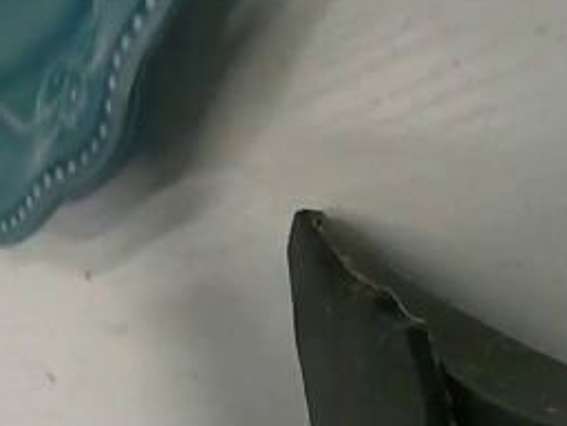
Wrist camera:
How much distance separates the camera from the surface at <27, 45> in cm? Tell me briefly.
18.5 cm, roughly.

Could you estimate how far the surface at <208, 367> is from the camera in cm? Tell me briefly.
The camera is 17.6 cm from the surface at <208, 367>.

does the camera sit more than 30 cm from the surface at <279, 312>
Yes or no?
no

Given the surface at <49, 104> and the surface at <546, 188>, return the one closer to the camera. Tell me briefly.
Going with the surface at <546, 188>.

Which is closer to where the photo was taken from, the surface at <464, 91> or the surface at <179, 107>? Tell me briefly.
the surface at <464, 91>

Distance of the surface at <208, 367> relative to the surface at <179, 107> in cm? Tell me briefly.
Roughly 5.2 cm.

